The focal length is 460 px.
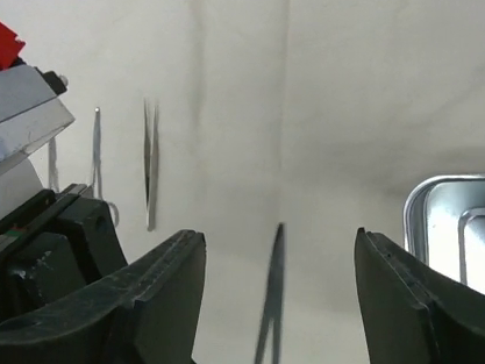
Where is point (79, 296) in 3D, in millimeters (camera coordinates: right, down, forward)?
(-31, 22, 92)

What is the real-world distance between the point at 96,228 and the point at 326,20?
0.25 m

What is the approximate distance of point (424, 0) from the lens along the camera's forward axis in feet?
1.03

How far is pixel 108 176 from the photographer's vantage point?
493 mm

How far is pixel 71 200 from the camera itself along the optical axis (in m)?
0.20

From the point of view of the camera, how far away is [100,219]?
0.19m

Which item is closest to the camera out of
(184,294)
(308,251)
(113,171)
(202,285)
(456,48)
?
(184,294)

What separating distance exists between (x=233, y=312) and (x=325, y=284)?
102mm

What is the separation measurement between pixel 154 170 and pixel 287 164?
0.14 meters

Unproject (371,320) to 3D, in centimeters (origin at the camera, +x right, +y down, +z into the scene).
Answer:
(3.6, 3.8, 12.4)

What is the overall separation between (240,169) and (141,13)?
0.583ft

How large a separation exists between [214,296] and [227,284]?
2.1 cm

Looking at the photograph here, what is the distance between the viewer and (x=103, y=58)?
1.546 feet

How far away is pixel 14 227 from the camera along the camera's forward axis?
17.9 cm

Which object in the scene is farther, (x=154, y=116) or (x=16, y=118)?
(x=154, y=116)

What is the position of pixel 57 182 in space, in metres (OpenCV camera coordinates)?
(-0.208, 0.000, 0.533)

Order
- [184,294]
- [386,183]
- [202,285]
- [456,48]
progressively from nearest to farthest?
[184,294] → [202,285] → [456,48] → [386,183]

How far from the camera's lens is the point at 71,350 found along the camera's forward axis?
0.199ft

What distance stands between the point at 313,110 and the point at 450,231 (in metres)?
0.14

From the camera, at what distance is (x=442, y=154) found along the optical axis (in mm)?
325

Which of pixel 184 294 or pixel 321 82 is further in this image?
pixel 321 82

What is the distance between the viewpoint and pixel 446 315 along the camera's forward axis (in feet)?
0.24

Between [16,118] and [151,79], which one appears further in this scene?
[151,79]
